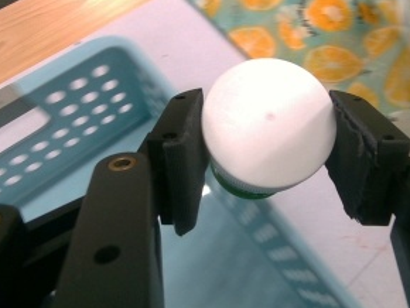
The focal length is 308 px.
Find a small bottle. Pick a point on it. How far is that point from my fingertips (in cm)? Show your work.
Where the fingertips would meet: at (258, 130), depth ≈ 10.8 cm
Small bottle: at (269, 126), depth ≈ 8.2 cm
Forward = object depth - fingertip depth = 8.2 - 10.8 = -2.6 cm
Right of the fingertips ≈ 0.2 cm
Down from the fingertips ≈ 0.0 cm
Straight-line distance = sqrt(forward^2 + right^2 + down^2) = sqrt((-2.6)^2 + 0.2^2 + 0.0^2) = 2.6 cm
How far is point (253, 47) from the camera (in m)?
0.28
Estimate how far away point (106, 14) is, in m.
0.31
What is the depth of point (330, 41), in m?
0.29
